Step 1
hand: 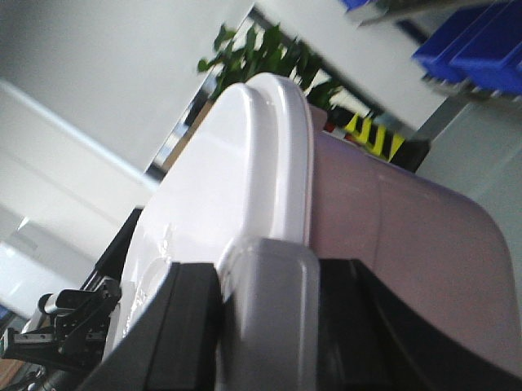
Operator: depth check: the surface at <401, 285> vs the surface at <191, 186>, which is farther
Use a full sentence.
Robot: Of the pair the surface at <401, 285> and the surface at <191, 186>, the one farther out is the surface at <191, 186>.
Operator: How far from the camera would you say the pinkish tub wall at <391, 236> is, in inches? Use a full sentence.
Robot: The scene depth at the pinkish tub wall at <391, 236> is 6.4 inches.
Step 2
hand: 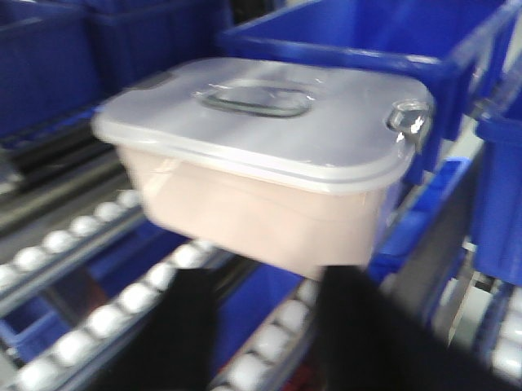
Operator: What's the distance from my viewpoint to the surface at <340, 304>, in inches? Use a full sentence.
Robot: From where the picture was taken, the surface at <340, 304> is about 4.2 inches away.
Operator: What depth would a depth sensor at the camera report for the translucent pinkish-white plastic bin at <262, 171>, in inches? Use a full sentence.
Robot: The camera is separated from the translucent pinkish-white plastic bin at <262, 171> by 12.7 inches.
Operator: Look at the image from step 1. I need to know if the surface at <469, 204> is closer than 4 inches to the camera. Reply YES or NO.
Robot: NO
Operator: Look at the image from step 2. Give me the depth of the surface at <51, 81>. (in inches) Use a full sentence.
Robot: The surface at <51, 81> appears at a camera distance of 27.2 inches.
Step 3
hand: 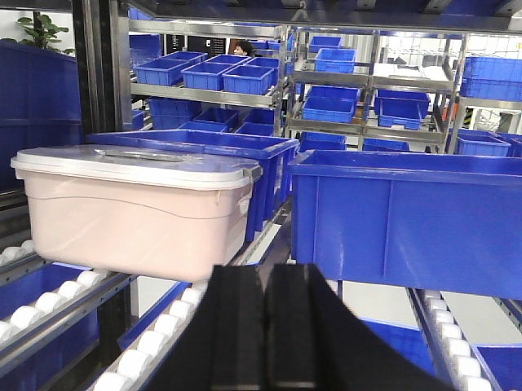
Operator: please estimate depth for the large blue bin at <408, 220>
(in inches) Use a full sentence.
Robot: The large blue bin at <408, 220> has a depth from the camera of 21.9 inches.
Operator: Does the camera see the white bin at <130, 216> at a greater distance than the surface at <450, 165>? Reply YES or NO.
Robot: NO
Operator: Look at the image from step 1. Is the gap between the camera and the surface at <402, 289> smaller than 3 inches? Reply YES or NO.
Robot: NO
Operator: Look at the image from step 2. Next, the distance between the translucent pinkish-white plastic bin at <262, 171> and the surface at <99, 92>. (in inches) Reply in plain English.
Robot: Straight-line distance, the translucent pinkish-white plastic bin at <262, 171> to the surface at <99, 92>: 21.9 inches.
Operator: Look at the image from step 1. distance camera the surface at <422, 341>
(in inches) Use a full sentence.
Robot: The camera sees the surface at <422, 341> at a depth of 3.1 inches.
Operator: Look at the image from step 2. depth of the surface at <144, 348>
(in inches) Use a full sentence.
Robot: The distance between the lens and the surface at <144, 348> is 3.3 inches.
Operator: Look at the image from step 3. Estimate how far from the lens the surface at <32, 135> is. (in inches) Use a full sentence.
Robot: The surface at <32, 135> lies at roughly 34.0 inches from the camera.
